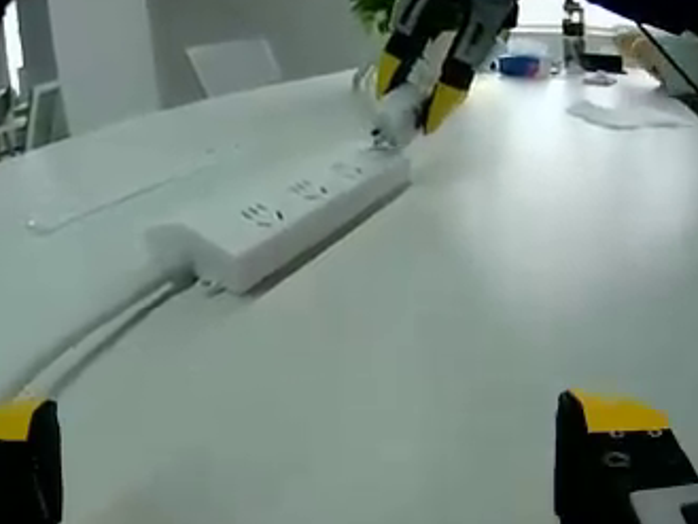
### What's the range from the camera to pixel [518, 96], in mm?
777 millimeters, roughly.

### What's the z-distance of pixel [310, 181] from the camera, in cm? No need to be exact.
It's 30 centimeters away.

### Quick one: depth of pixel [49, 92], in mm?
About 1356 millimeters from the camera.

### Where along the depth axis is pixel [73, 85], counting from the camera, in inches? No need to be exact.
The camera is 81 inches from pixel [73, 85].

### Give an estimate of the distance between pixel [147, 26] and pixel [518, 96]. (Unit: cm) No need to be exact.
It comes to 250 centimeters.

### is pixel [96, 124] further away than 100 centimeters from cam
yes

